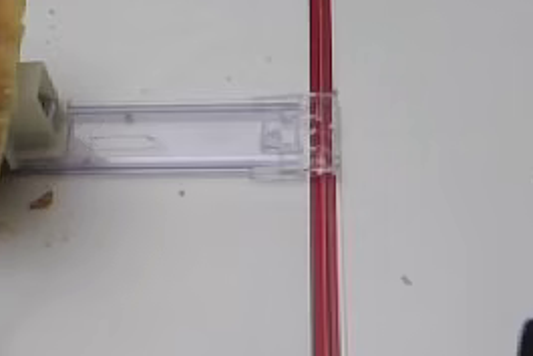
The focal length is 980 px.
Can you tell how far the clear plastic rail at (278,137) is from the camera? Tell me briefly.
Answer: Around 40.7 cm.
